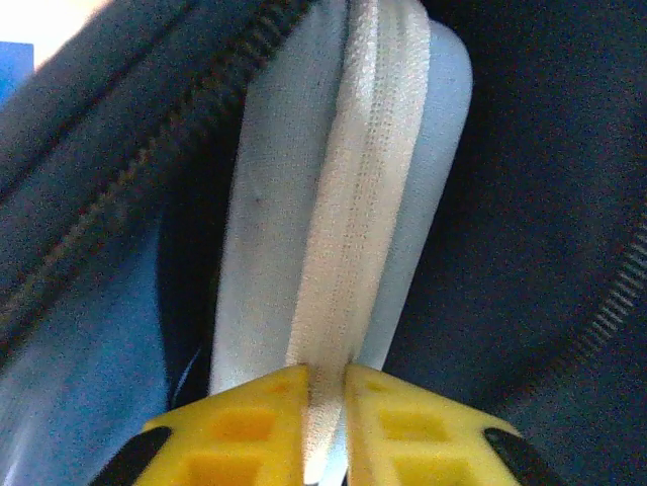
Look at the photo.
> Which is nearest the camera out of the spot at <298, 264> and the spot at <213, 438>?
the spot at <213, 438>
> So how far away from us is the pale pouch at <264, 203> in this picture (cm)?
9 cm
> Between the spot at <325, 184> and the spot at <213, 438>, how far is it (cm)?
5 cm
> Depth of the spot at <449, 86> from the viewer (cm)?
9 cm
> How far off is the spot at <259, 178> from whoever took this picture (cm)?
9 cm
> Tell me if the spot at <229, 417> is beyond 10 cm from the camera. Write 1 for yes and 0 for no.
0
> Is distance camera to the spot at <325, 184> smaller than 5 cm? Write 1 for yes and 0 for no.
0
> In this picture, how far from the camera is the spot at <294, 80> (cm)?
8 cm
